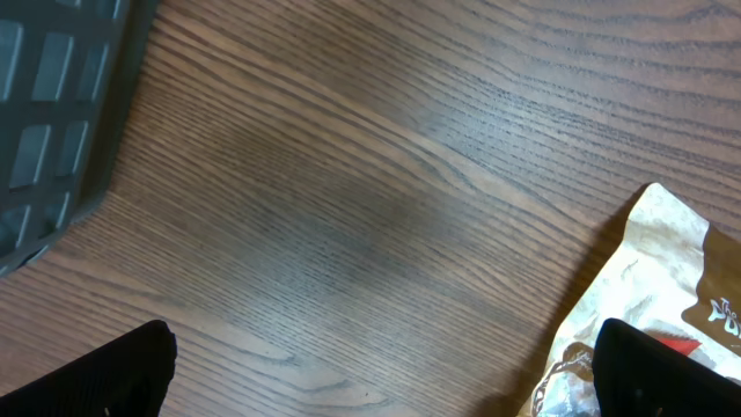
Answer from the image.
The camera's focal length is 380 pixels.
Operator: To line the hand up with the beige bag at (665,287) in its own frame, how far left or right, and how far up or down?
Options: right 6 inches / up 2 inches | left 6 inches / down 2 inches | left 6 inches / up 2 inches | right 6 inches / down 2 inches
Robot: right 6 inches / down 2 inches
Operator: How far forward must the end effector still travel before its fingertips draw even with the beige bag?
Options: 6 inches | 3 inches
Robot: 3 inches
